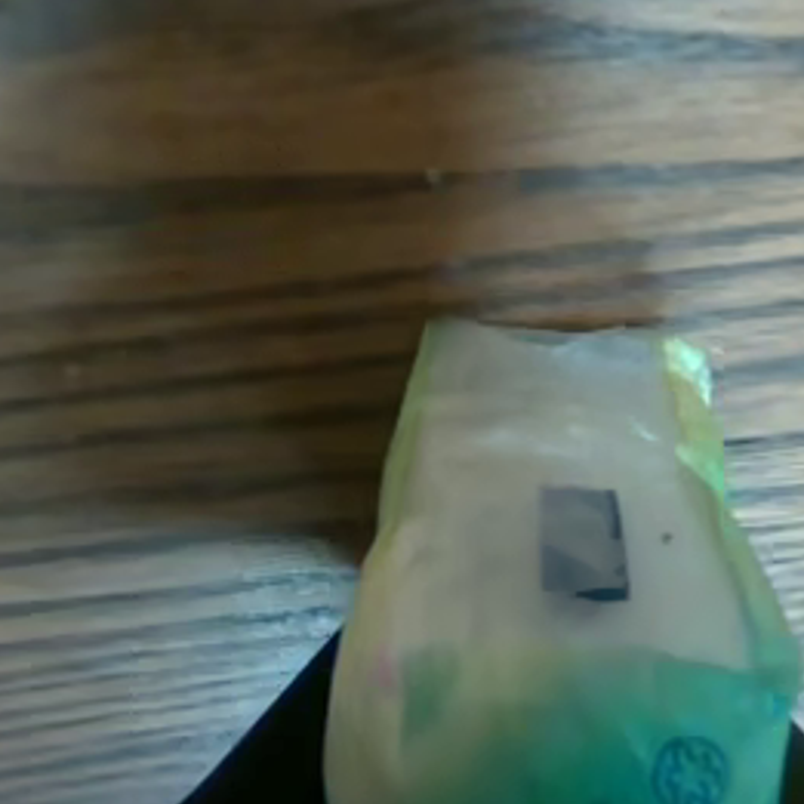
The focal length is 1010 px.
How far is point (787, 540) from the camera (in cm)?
11.2
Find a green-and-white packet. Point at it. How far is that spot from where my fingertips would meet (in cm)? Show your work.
Where the fingertips would meet: at (519, 661), depth ≈ 9.5 cm
Green-and-white packet: at (574, 583), depth ≈ 6.5 cm
Forward = object depth - fingertip depth = 6.5 - 9.5 = -3.0 cm
Right of the fingertips ≈ 0.4 cm
Down from the fingertips ≈ -1.6 cm
Total distance = √(forward² + right² + down²) = √((-3.0)² + 0.4² + (-1.6)²) = 3.4 cm
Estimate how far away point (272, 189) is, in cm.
9.2
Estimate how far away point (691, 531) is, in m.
0.071
